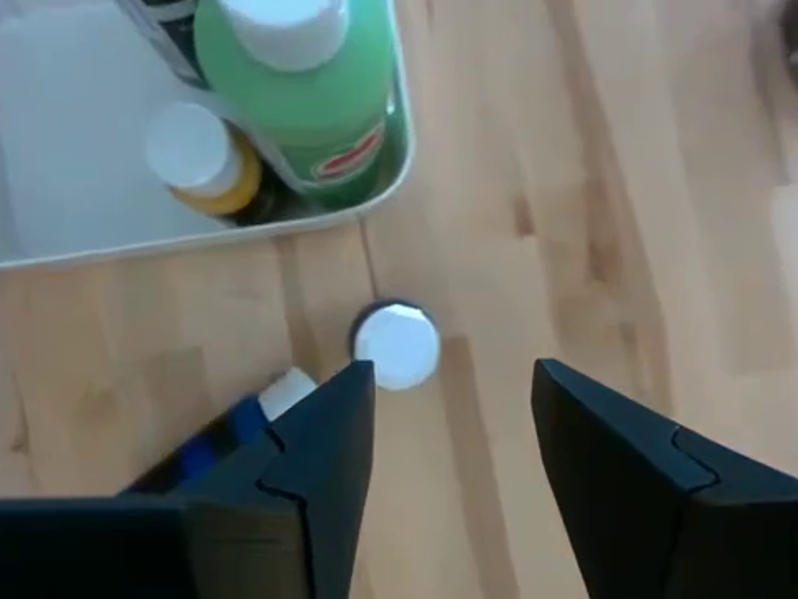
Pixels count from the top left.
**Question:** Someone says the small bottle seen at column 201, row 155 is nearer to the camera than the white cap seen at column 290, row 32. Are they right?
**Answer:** No

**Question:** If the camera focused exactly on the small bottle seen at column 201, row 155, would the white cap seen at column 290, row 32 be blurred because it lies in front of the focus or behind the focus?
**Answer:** In front of the focus

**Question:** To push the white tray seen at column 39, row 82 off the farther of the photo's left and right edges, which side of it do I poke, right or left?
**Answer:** Left

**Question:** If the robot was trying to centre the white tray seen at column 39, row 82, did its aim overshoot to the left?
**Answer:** No

